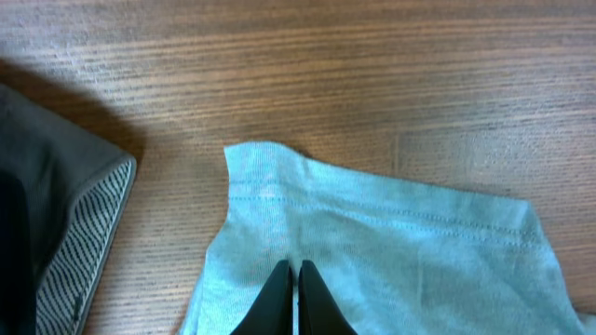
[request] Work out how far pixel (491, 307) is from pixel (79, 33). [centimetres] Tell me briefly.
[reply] Going straight from pixel (491, 307) to pixel (79, 33) covers 21 centimetres.
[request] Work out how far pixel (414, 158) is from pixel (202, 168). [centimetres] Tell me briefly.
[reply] Going straight from pixel (414, 158) to pixel (202, 168) covers 9 centimetres.
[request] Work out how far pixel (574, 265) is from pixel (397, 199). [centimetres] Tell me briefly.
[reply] Going straight from pixel (574, 265) to pixel (397, 199) covers 11 centimetres.
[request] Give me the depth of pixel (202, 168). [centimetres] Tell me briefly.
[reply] Pixel (202, 168) appears at a camera distance of 12 centimetres.
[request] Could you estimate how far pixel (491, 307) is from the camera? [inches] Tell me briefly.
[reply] The camera is separated from pixel (491, 307) by 6 inches.
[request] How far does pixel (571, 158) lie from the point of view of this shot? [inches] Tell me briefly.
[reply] Pixel (571, 158) appears at a camera distance of 6 inches.
